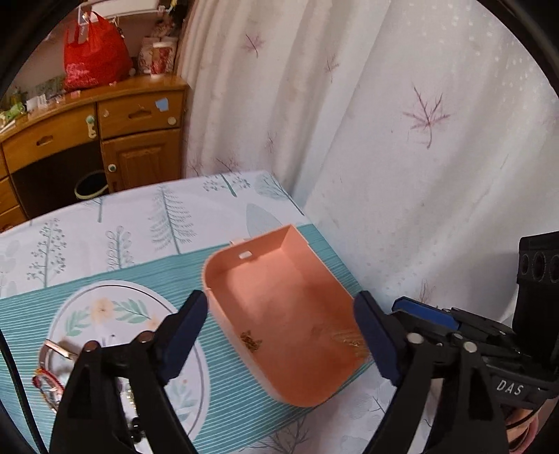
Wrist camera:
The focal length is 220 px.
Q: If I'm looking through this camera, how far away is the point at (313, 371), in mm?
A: 202 mm
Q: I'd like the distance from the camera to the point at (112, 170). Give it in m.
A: 0.648 m
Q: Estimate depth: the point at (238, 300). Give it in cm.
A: 23.7 cm
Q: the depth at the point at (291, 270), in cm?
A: 28.8 cm
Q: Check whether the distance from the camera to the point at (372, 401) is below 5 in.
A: nope
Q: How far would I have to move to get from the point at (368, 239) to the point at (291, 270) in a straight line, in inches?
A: 4.5 in
